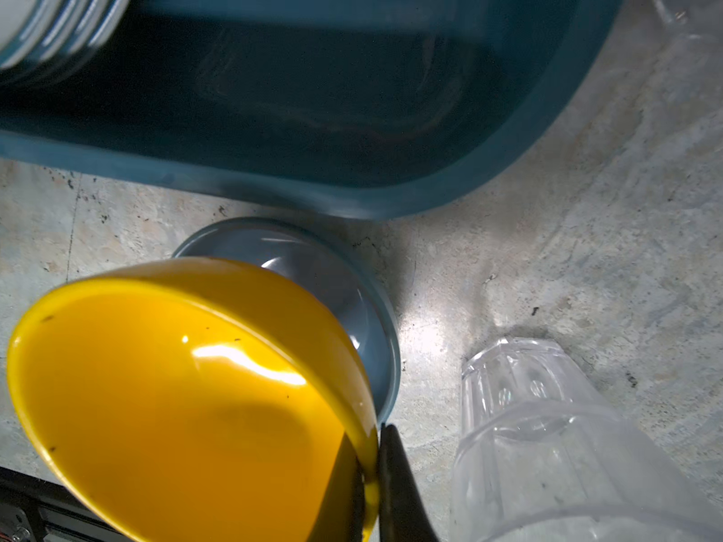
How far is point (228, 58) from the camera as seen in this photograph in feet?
0.458

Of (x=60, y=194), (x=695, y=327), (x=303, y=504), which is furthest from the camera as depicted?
(x=60, y=194)

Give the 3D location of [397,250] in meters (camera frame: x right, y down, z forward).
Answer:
(0.019, -0.010, 0.156)

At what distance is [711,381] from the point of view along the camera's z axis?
14.3cm

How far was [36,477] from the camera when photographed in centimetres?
30.5

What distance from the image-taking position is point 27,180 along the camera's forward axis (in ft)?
0.634

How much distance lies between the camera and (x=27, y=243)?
8.25 inches

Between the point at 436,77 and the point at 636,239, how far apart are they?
0.360ft

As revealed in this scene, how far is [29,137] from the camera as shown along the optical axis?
94 mm

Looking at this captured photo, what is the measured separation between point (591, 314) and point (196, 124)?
20.8cm

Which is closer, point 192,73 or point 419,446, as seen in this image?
point 192,73

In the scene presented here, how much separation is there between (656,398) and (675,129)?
12.2cm

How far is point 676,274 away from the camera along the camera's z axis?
13.2 cm

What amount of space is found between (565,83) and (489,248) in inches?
3.56

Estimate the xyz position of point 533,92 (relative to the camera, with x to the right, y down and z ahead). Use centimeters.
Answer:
(3.7, -3.6, 6.3)

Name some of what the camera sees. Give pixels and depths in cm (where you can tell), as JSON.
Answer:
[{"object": "yellow bowl", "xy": [186, 399], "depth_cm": 13.0}, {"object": "blue-grey bowl", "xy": [346, 290]}]

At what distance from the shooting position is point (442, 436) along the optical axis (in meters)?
0.187

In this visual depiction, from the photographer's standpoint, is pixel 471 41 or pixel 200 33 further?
pixel 200 33
